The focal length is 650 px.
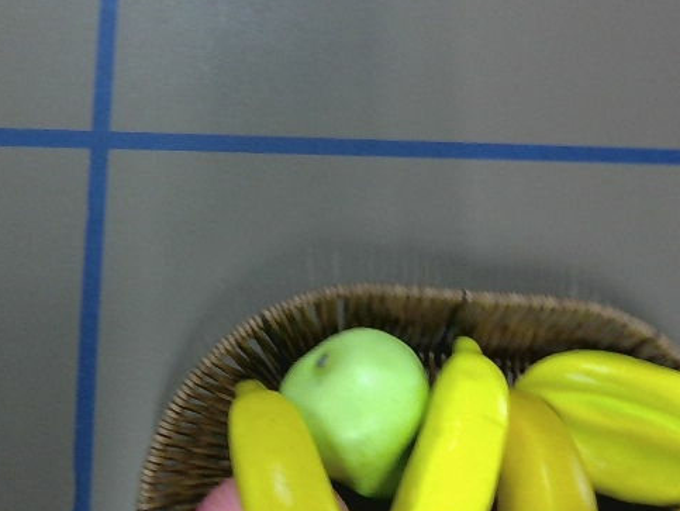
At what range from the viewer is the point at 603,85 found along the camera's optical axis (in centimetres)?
39.1

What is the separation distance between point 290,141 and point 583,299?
7.32 inches

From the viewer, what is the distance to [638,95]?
0.393m

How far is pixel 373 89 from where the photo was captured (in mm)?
373

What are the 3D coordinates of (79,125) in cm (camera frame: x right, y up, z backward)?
(-14.3, 7.1, -35.2)

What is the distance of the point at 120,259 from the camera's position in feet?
1.133

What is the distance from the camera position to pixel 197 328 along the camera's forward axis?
1.129 ft

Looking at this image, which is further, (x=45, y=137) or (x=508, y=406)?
(x=45, y=137)

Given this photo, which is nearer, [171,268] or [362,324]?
[362,324]

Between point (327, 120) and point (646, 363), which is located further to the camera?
point (327, 120)

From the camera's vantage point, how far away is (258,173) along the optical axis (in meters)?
0.359

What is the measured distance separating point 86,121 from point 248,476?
0.223 metres

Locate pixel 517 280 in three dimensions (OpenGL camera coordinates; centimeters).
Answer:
(9.8, -1.4, -36.6)

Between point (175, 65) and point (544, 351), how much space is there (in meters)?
0.249

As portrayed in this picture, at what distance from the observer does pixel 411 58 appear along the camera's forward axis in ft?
1.240

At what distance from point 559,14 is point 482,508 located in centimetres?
29.0

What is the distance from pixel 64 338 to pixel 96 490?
0.081 m

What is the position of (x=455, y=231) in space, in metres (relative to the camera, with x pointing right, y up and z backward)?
(0.064, 0.013, -0.365)

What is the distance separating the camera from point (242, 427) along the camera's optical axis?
0.244 m

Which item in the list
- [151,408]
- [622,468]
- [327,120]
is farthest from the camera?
[327,120]

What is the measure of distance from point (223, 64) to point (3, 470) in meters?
0.248

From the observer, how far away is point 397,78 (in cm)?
37.5

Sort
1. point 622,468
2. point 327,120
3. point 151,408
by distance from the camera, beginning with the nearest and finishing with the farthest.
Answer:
point 622,468
point 151,408
point 327,120
